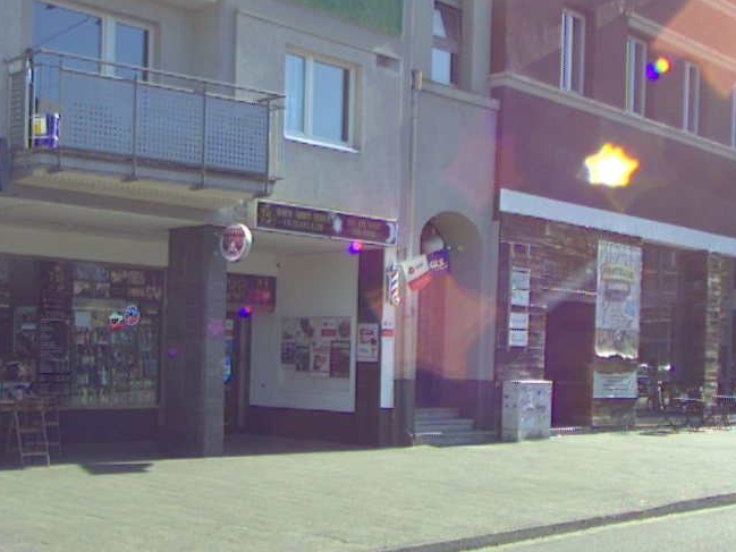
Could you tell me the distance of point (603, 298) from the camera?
23610mm

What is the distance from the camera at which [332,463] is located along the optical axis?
14.8 m

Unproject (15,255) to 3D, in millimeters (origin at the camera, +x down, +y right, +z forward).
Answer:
(-351, -5572, 17373)

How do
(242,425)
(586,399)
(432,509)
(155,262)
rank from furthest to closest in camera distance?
(586,399) → (242,425) → (155,262) → (432,509)

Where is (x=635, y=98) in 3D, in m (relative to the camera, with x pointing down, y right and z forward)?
(-3.46, 5.28, 25.21)

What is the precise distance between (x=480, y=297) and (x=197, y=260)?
268 inches

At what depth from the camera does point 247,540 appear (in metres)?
8.94

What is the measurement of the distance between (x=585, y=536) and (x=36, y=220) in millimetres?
8826

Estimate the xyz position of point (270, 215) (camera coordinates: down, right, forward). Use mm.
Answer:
(-801, -1357, 15847)

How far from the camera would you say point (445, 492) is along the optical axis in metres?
12.7

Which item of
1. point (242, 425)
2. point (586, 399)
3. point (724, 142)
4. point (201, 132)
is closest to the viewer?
point (201, 132)

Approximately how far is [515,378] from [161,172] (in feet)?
30.5

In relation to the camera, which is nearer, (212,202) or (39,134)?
(39,134)

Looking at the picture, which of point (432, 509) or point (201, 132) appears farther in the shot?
point (201, 132)

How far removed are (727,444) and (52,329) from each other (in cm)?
1194

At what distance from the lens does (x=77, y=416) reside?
54.1 ft

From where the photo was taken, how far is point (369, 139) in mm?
17856

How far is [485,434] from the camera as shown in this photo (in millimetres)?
20266

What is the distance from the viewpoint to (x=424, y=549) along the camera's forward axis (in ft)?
31.8

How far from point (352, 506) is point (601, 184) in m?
13.8

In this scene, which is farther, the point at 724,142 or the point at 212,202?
the point at 724,142

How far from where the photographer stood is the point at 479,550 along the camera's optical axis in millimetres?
9943

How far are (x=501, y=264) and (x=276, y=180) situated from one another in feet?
23.1
